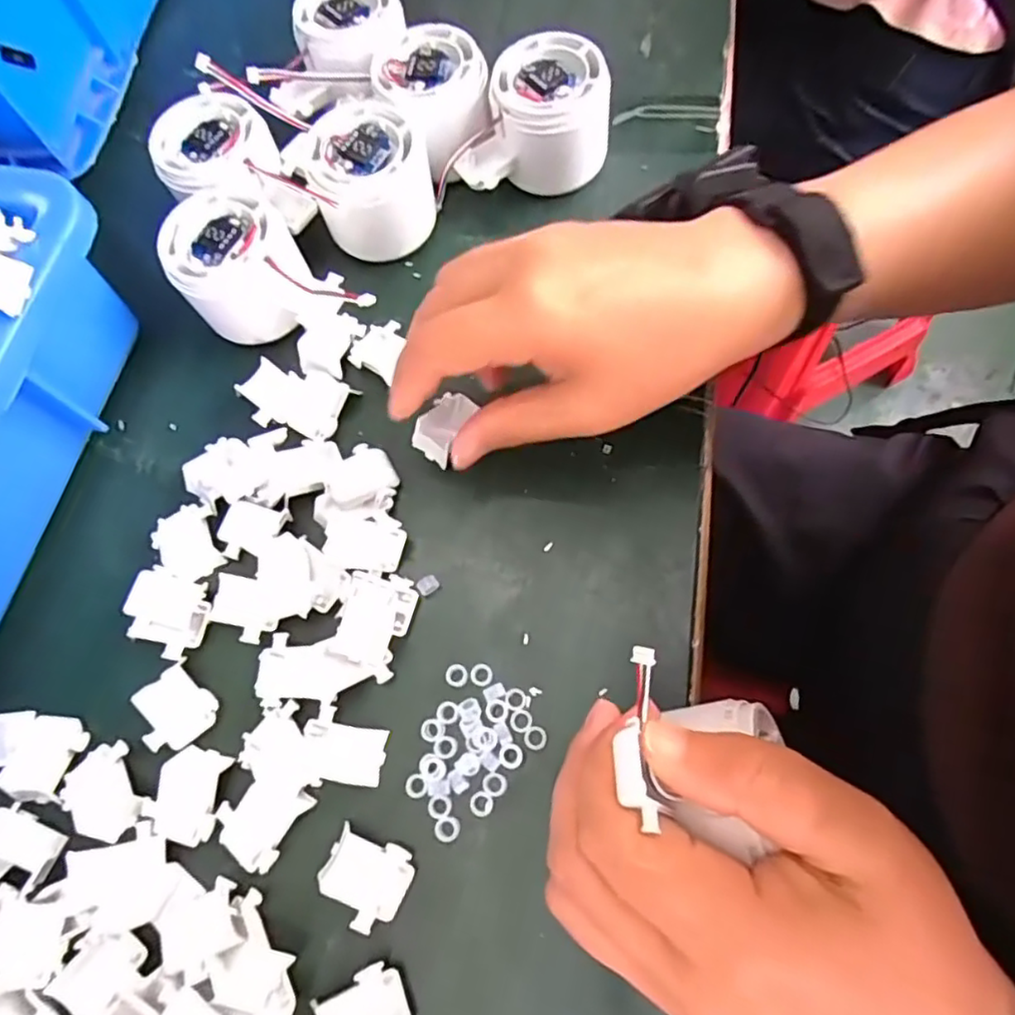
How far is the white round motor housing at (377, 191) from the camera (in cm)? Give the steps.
Endpoints: (369, 98), (369, 263)
Actual span ≈ 8.3 cm
Span in the image = 263 - 98 = 165 px
Focal length ≈ 650 px
Depth = focal length · actual span / span in the image = 650 · 8.3 / 165 = 32.7 cm
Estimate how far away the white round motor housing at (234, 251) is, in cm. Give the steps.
Endpoints: (182, 201), (296, 327)
Actual span ≈ 8.3 cm
Span in the image = √((296 - 182)² + (327 - 201)²) = 170 px
Depth = focal length · actual span / span in the image = 650 · 8.3 / 170 = 31.7 cm
